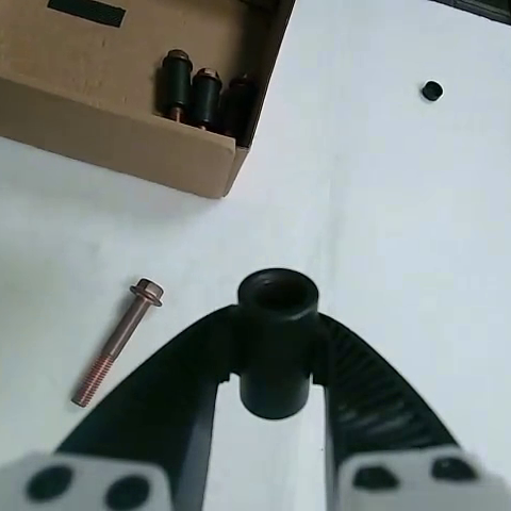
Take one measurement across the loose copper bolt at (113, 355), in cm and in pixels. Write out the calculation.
Real size ~ 7.1 cm
Edge pixels: (88, 404), (153, 282)
Size in pixels = sqrt((153 - 88)**2 + (404 - 282)**2) = 138 px
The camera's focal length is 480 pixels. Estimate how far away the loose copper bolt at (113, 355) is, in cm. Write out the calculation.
Depth = focal length * real size / size in pixels = 480 * 7.1 / 138 = 24.7 cm
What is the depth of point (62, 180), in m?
0.294
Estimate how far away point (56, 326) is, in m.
0.265
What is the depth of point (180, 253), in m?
0.296
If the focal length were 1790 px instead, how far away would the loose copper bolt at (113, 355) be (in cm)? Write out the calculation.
Depth = focal length * real size / size in pixels = 1790 * 7.1 / 138 = 92.1 cm
